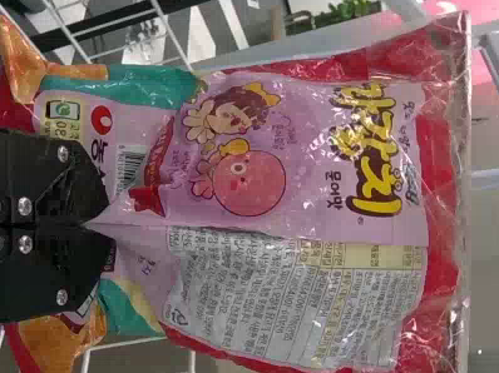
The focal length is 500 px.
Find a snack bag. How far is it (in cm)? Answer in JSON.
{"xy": [286, 219], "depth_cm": 16.6}
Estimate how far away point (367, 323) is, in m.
0.182
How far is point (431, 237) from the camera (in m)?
0.187
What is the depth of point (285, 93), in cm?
18.8
